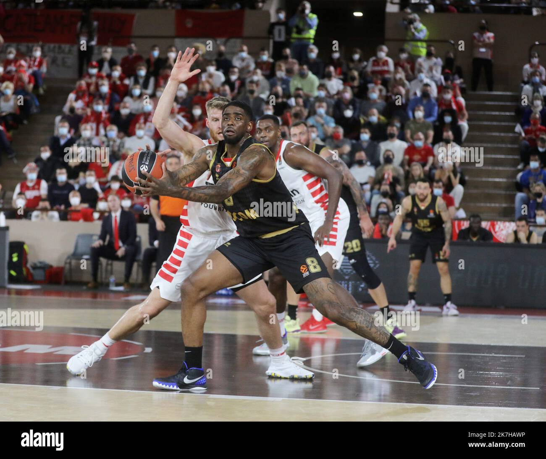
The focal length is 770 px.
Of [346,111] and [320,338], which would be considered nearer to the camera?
[320,338]

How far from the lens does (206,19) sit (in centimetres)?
2023

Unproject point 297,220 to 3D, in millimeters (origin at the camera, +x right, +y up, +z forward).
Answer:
(176, 66, 5539)

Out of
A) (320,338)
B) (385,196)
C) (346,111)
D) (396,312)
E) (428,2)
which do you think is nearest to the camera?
(320,338)

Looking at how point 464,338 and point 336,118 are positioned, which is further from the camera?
point 336,118

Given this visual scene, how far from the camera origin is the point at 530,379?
6.12 metres

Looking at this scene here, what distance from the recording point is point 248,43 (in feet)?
65.2

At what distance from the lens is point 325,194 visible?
753cm

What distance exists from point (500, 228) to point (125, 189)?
6.67 m

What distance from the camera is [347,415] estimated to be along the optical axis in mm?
4680

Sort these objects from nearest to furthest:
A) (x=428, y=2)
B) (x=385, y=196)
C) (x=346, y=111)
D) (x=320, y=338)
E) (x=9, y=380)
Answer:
(x=9, y=380) → (x=320, y=338) → (x=385, y=196) → (x=346, y=111) → (x=428, y=2)

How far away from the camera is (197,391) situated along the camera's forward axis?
5.36 meters

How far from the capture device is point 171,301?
229 inches

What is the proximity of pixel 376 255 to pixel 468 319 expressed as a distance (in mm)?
2141

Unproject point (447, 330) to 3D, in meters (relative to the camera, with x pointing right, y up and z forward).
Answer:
(2.05, -1.18, 9.04)

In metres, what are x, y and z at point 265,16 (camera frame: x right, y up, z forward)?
(-0.20, 5.51, 20.00)

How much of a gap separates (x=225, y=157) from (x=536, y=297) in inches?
309

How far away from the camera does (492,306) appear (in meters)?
12.0

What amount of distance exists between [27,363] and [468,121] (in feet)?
44.8

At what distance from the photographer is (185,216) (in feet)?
20.1

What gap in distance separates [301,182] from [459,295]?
559 cm

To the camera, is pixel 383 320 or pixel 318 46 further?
pixel 318 46
